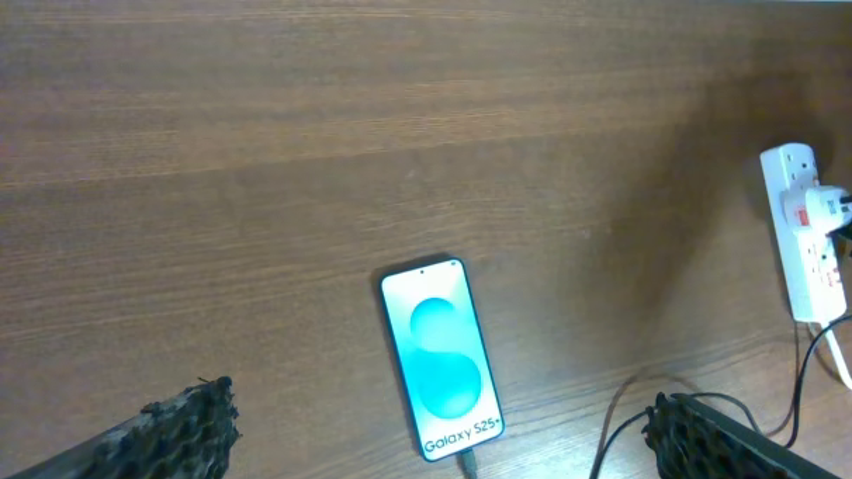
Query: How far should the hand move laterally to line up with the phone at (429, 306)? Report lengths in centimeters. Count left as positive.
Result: +1.7
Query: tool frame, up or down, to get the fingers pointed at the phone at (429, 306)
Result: down
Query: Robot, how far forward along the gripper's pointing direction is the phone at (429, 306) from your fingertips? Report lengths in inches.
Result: 10.0
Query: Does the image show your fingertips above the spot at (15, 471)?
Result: yes
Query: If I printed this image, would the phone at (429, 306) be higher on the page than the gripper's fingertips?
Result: yes
